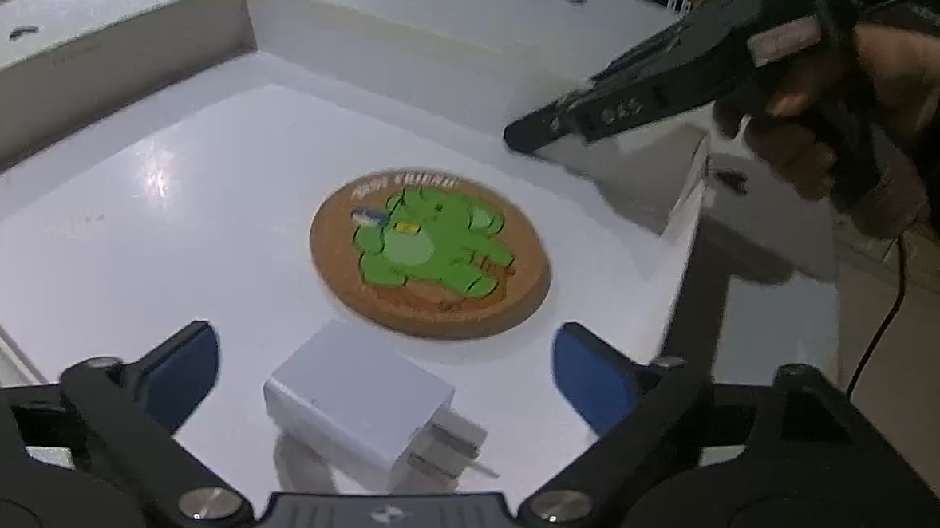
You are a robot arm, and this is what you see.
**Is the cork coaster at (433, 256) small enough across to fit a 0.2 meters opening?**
yes

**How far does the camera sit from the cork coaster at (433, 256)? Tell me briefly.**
The camera is 0.241 meters from the cork coaster at (433, 256).

